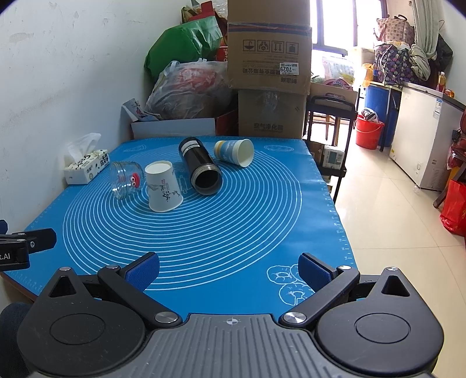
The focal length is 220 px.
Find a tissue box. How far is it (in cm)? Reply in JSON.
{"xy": [80, 172], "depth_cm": 47.3}
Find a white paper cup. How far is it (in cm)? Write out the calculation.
Location: (164, 192)
Edges: (153, 162), (169, 210)
Size in pixels = √((169 - 153)² + (210 - 162)²) = 51 px
Actual size ≈ 9.4 cm
Distance from the camera = focal length × actual size / size in pixels = 220 × 9.4 / 51 = 40.5 cm
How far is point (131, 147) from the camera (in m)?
0.70
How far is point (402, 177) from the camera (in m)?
1.48
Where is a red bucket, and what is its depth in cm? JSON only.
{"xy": [367, 131], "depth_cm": 185.8}
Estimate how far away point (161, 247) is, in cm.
31.8
